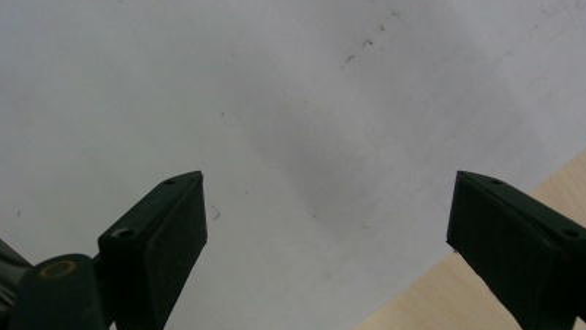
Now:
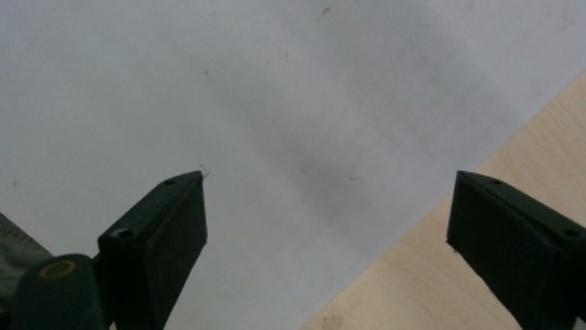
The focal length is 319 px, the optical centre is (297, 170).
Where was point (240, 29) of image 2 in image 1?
[261, 71]
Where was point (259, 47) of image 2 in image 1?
[280, 91]
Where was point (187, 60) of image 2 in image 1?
[205, 99]
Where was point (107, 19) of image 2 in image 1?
[122, 52]
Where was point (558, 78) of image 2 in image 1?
[581, 139]
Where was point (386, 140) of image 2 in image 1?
[403, 192]
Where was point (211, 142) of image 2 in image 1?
[224, 183]
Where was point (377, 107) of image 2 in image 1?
[397, 158]
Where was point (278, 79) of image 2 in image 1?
[298, 124]
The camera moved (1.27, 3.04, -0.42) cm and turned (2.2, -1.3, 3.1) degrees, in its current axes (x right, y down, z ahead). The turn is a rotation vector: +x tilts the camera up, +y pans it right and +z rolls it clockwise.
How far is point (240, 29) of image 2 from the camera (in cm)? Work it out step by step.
Same point in image 1: (261, 71)
Lens distortion: small
With the camera's turn undone = (261, 71) rotated by (-2.2, 1.3, -3.1) degrees = (264, 86)
Disparity in y = 86 - 29 = 57 px
Pixels from centre = 86 - 170 = -84 px
Depth = (focal length * move down - pixels from centre * move ahead) / disparity = (319 * 3.04 - (-84) * (-0.42)) / 57 = (969.76 - 35.28) / 57 = 934.48 / 57 = 16.4 cm
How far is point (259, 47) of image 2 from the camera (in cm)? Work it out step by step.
Same point in image 1: (280, 91)
Lens distortion: small
With the camera's turn undone = (280, 91) rotated by (-2.2, 1.3, -3.1) degrees = (283, 105)
Disparity in y = 105 - 47 = 58 px
Pixels from centre = 105 - 170 = -65 px
Depth = (focal length * move down - pixels from centre * move ahead) / disparity = (319 * 3.04 - (-65) * (-0.42)) / 58 = (969.76 - 27.3) / 58 = 942.46 / 58 = 16.2 cm
